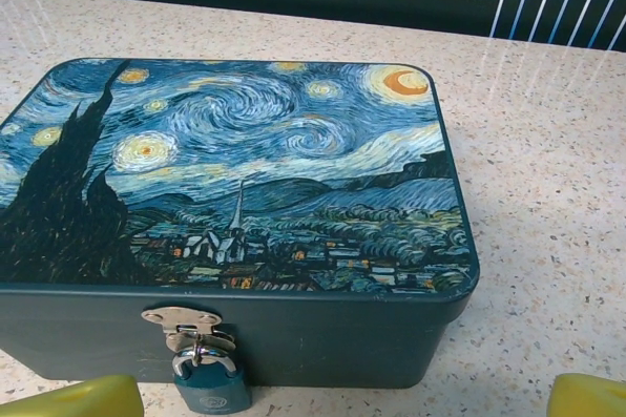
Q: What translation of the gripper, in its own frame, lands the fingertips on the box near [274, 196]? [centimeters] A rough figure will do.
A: 2 to the left, 3 up, 6 forward
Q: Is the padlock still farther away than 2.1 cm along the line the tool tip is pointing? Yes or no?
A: Yes.
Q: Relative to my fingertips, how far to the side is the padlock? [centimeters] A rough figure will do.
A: 5 to the left
